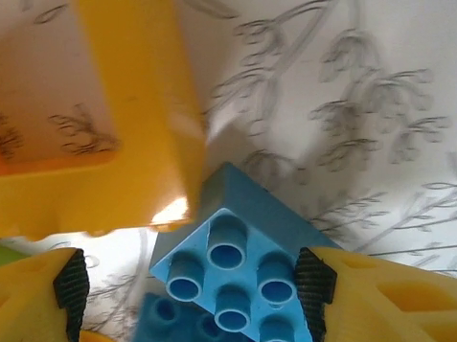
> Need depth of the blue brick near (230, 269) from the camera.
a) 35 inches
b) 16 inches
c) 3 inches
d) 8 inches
c) 3 inches
